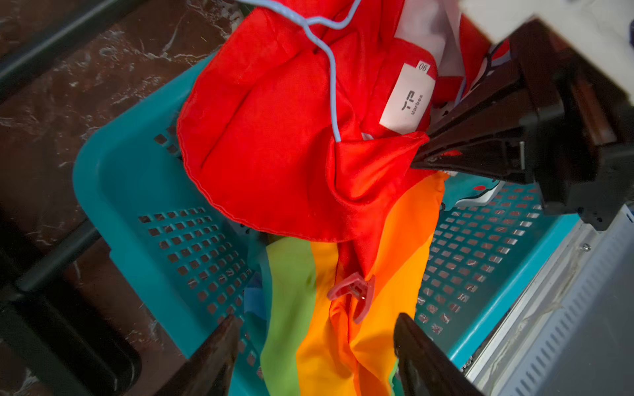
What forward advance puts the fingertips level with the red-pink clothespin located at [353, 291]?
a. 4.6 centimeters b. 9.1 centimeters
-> a. 4.6 centimeters
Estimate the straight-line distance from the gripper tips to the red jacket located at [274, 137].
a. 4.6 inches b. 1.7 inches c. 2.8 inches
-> a. 4.6 inches
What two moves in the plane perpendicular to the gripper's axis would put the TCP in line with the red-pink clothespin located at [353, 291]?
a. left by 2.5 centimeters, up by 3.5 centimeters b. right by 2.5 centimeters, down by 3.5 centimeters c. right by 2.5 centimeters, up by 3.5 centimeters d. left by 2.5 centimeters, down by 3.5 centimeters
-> b. right by 2.5 centimeters, down by 3.5 centimeters
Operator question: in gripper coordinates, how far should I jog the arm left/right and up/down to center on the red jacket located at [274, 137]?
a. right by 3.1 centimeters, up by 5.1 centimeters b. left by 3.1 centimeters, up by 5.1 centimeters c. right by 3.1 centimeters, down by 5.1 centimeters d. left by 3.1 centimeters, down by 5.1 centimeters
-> b. left by 3.1 centimeters, up by 5.1 centimeters
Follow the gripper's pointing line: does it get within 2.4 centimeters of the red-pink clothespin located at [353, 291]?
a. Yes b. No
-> b. No
